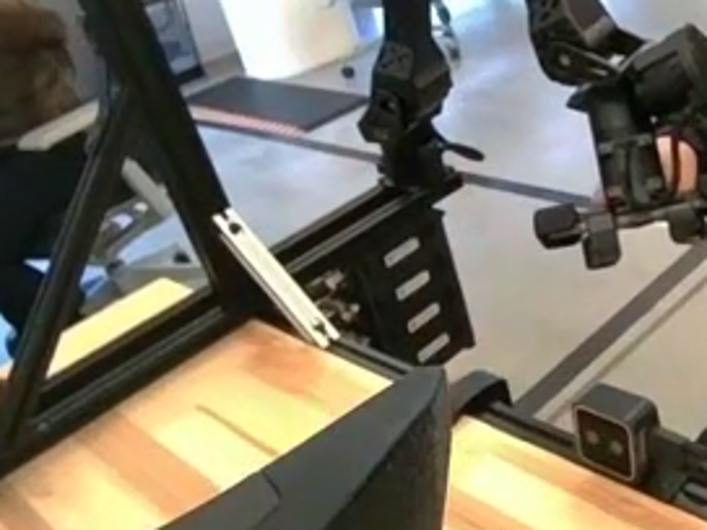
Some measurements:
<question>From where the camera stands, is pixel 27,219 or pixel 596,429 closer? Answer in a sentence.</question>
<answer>Of pixel 27,219 and pixel 596,429, the one in front from the camera's view is pixel 596,429.</answer>
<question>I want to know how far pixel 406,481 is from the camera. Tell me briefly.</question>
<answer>Pixel 406,481 lies at roughly 3.4 inches from the camera.</answer>
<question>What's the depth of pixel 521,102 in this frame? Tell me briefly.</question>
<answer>By my estimate, pixel 521,102 is 153.2 inches from the camera.</answer>
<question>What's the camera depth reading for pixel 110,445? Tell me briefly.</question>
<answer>The photo places pixel 110,445 at a depth of 28.4 inches.</answer>
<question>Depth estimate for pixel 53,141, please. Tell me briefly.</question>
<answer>The range from the camera to pixel 53,141 is 88.0 inches.</answer>
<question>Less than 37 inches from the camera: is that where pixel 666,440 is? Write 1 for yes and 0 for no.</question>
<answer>1</answer>
